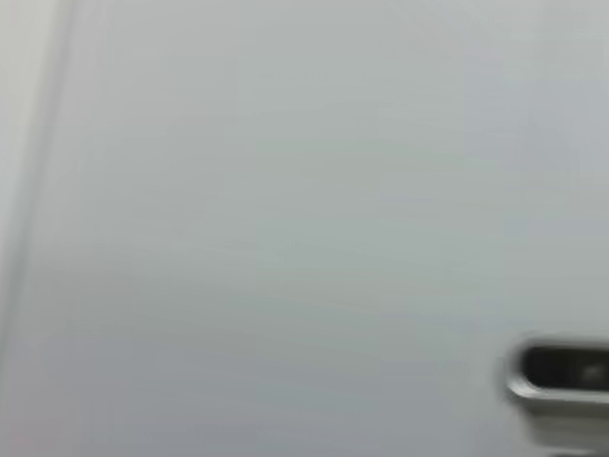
Query: distance camera the surface at (451, 346)
Result: 96.0cm
Query: How far from the camera would you say the surface at (139, 99) is?
Result: 102.6cm
Query: Quick one: depth of the surface at (261, 6)?
Result: 103.7cm
Query: Now find how far the surface at (162, 427) is from the surface at (451, 346).
Result: 24.7cm
Query: Guess how far the surface at (340, 31) is from the lens.
Result: 102.8cm
